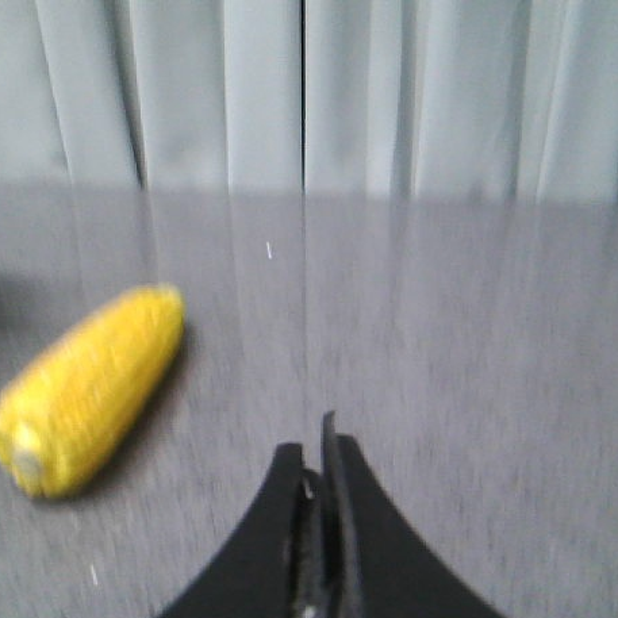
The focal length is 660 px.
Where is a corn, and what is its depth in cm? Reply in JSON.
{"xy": [61, 418], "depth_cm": 29.2}
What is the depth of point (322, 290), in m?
0.529
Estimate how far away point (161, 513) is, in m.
0.297
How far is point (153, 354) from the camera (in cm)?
36.9
